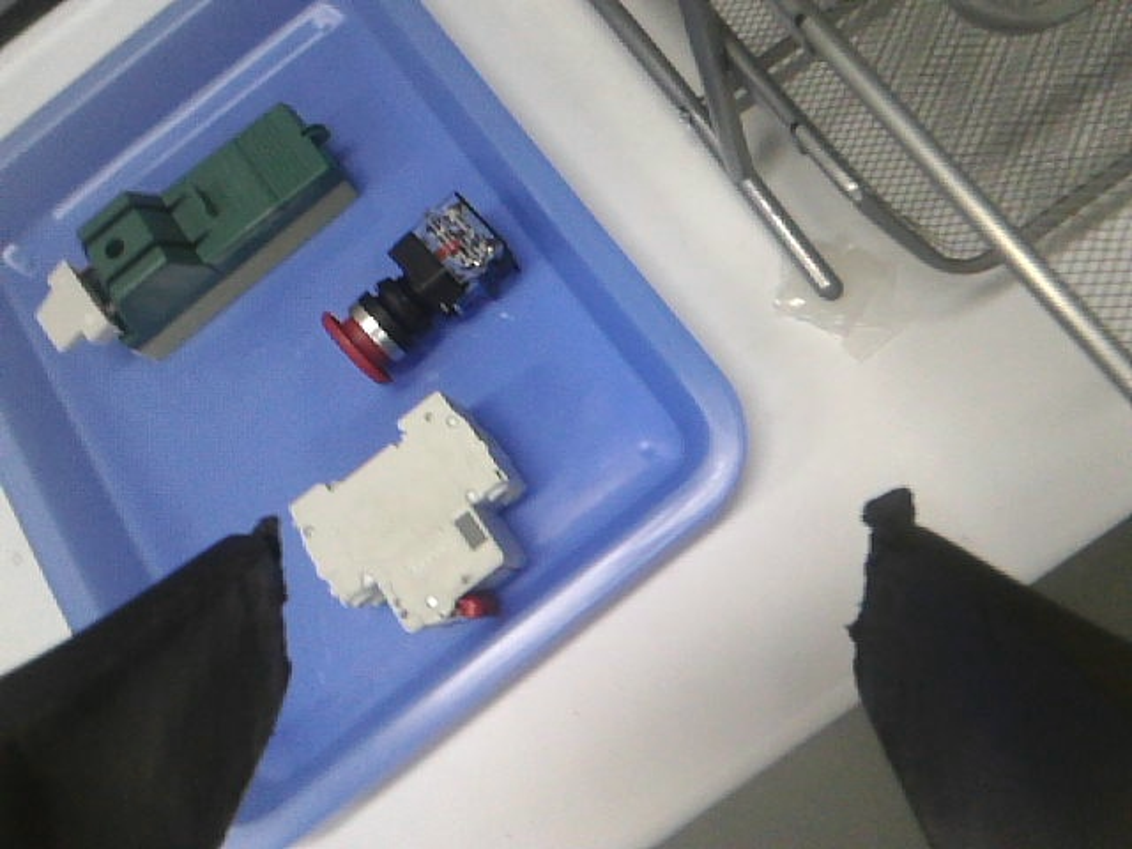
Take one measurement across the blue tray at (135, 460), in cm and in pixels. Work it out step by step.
Physical size ≈ 25.9 cm
Edges: (47, 578), (555, 173)
Size in pixels = √((555 - 47)² + (578 - 173)²) = 650 px
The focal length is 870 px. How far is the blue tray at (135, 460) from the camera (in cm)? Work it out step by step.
Distance from the camera = focal length · physical size / size in pixels = 870 · 25.9 / 650 = 34.7 cm
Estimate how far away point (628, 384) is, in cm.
34.4
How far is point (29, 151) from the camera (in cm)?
39.9
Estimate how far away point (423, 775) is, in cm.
32.9
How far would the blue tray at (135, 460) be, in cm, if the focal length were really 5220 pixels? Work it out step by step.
Distance from the camera = focal length · physical size / size in pixels = 5220 · 25.9 / 650 = 208.0 cm
